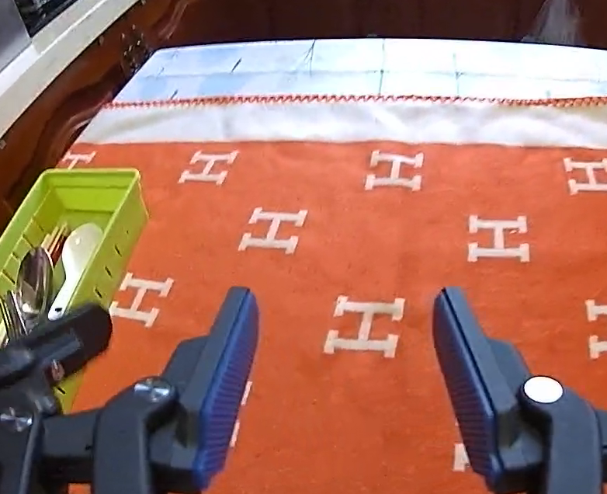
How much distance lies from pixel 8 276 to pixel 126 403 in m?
0.364

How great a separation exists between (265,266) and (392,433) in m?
0.156

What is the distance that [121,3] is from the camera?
24.05 inches

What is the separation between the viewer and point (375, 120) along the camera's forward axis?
444mm

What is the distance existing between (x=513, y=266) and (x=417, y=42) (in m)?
0.349

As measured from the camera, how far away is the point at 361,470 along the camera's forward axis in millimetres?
252

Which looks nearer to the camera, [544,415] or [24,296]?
[544,415]

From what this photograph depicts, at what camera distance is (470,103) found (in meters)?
0.437

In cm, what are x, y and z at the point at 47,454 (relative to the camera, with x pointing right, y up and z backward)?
(-4.7, -3.9, -7.2)

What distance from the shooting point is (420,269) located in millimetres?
331

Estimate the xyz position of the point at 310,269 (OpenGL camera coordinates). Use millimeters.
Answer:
(5, -17, -348)

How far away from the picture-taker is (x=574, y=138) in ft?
1.256

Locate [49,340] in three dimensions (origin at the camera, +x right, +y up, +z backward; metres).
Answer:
(-0.075, -0.030, -0.125)

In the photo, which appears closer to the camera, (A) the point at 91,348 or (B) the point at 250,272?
(A) the point at 91,348

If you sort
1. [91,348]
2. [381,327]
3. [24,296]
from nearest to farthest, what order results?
[91,348], [381,327], [24,296]

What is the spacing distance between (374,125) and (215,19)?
681 mm

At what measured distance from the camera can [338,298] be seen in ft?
1.078

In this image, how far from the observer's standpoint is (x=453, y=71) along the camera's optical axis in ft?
1.598

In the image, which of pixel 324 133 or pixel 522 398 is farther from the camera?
pixel 324 133

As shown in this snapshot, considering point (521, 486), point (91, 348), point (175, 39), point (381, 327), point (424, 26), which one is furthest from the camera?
point (424, 26)

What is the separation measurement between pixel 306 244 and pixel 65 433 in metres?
0.293

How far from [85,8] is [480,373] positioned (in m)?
0.693

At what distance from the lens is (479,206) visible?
14.05 inches
